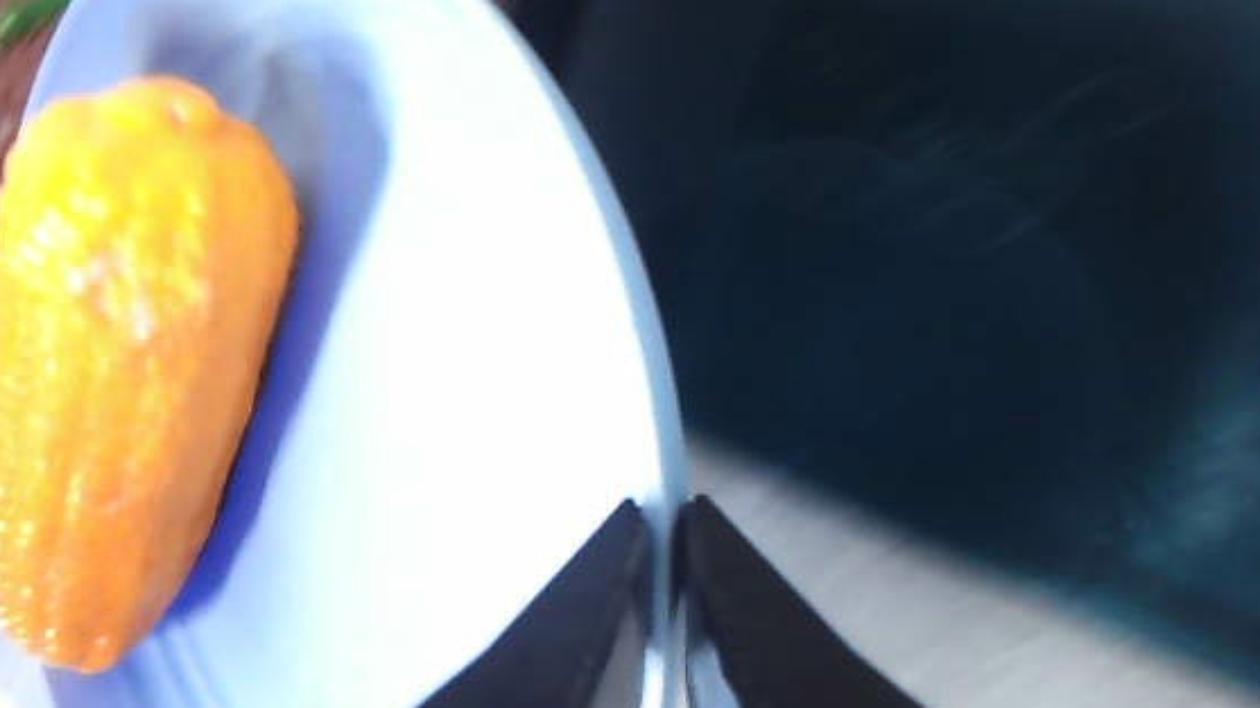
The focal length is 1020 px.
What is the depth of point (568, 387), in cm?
13.7
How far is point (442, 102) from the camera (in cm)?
14.5
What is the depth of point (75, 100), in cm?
16.0
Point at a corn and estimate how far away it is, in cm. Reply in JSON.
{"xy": [148, 222], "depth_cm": 15.6}
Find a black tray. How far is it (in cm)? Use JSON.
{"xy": [967, 87], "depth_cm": 22.3}
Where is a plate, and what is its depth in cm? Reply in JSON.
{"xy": [469, 399], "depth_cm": 14.8}
